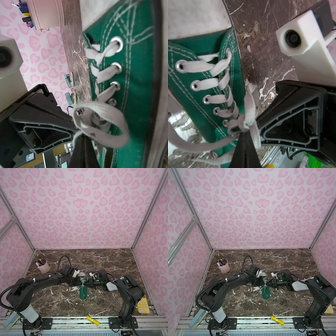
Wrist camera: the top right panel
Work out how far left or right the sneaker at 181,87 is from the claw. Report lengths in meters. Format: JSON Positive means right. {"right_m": -0.049}
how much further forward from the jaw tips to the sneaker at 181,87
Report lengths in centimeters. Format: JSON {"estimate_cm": 0.5}
